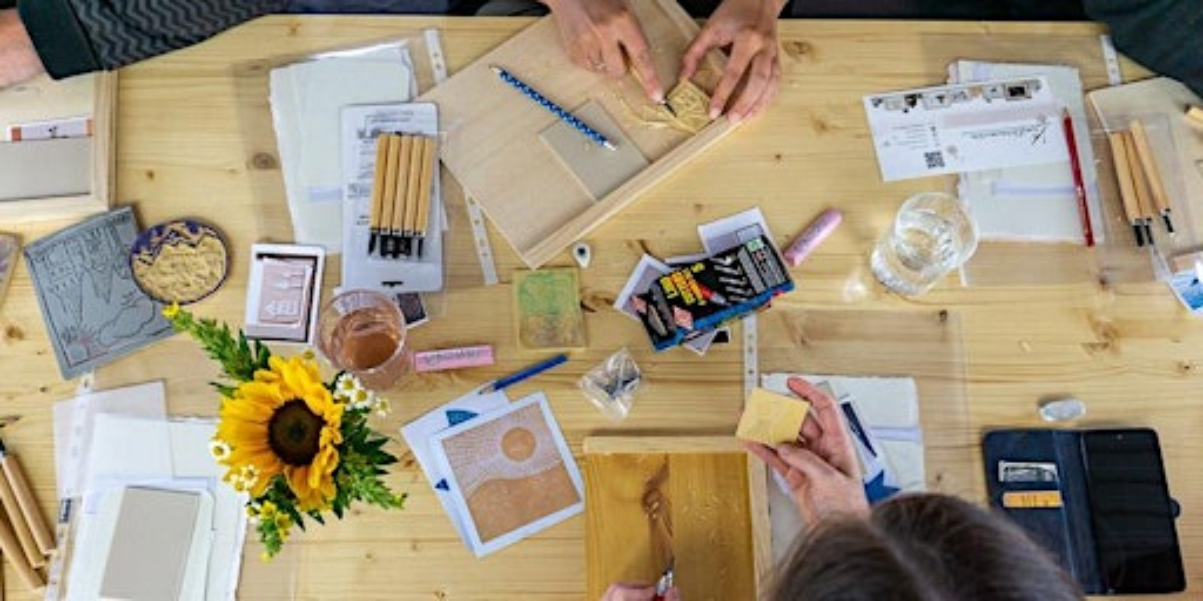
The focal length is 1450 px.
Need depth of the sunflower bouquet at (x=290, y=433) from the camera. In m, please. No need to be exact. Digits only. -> 1.37
